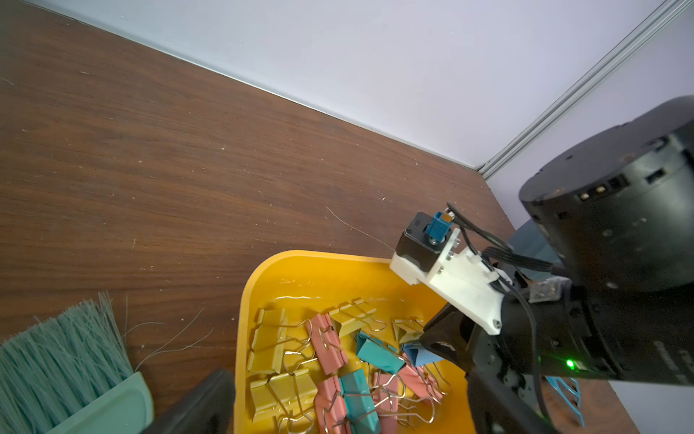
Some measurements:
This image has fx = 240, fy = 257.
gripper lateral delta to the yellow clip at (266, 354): Left: 7.1 centimeters
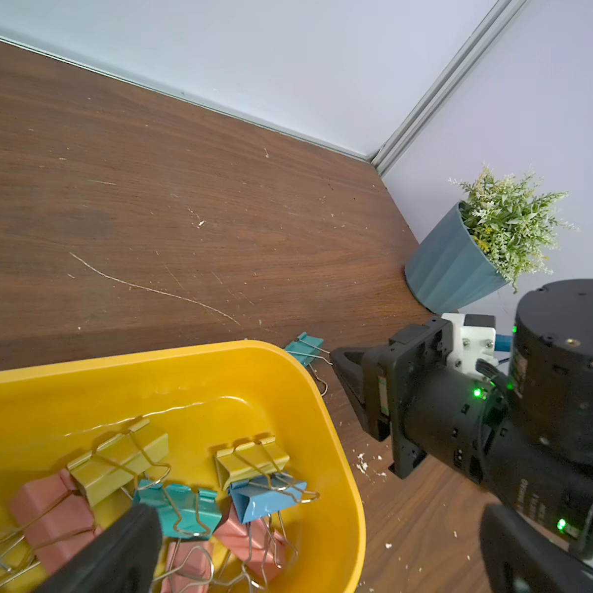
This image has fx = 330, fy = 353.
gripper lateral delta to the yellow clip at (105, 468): Left: 12.6 centimeters
